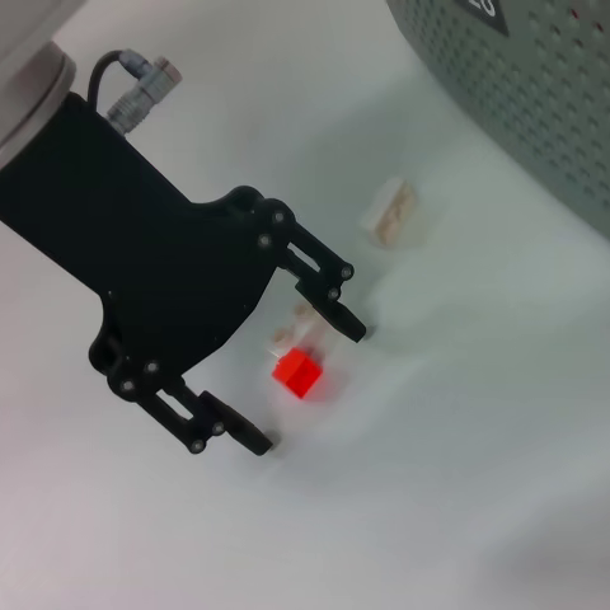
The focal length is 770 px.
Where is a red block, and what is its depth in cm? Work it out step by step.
Pixel: (298, 371)
Opposite edges: (282, 358), (314, 384)
Size in the image = √((314 − 282)² + (384 − 358)²) = 41 px
Actual size ≈ 1.8 cm
Distance from the camera = focal length × actual size / size in the image = 770 × 1.8 / 41 = 33.8 cm
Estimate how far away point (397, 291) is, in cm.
34.2
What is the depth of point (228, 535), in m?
0.309
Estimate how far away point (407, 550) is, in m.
0.278
